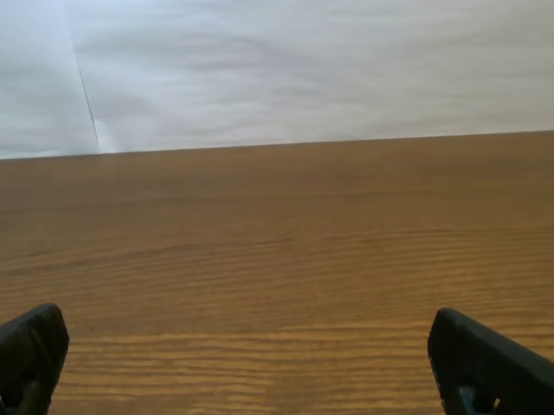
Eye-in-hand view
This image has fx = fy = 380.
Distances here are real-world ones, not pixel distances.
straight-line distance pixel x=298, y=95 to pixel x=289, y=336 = 16 in
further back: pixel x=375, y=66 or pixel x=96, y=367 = pixel x=375, y=66
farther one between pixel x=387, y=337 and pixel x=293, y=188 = pixel x=293, y=188
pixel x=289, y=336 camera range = 12 in
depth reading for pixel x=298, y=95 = 24 in
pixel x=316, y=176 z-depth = 22 in
